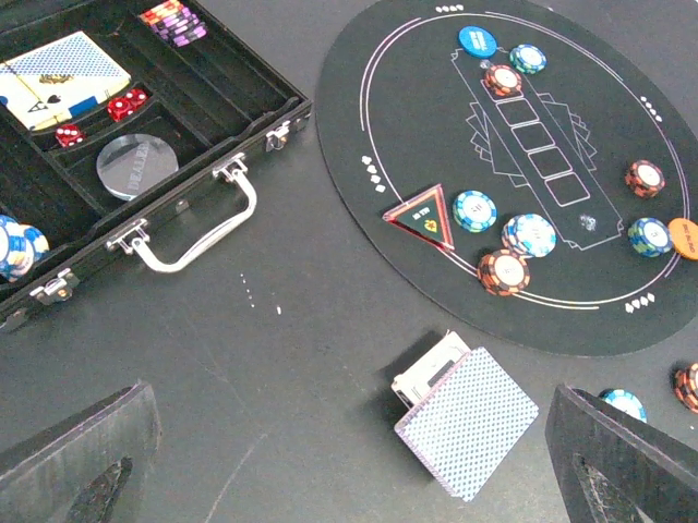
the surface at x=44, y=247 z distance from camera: 290 millimeters
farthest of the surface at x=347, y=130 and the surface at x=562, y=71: The surface at x=562, y=71
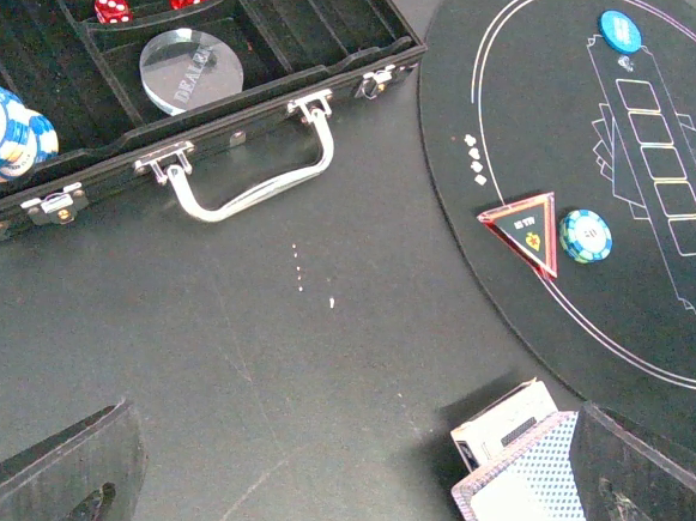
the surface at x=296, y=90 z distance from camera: 285 millimeters
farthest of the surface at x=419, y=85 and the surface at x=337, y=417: The surface at x=419, y=85
